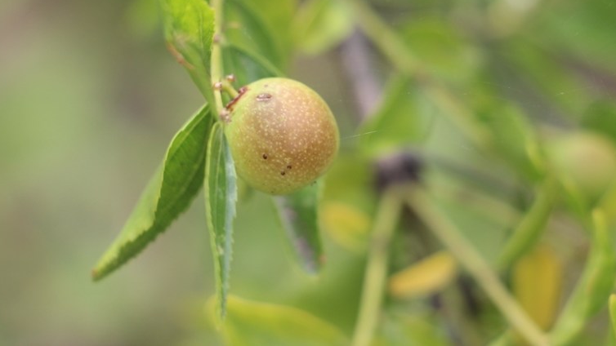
> The blurred yellow leaf at <538, 284> width? Round it.
Roughly 1cm.
> Which has the lower depth value, the blurred yellow leaf at <538, 284> or the green unripe fruit at <281, 135>?
The green unripe fruit.
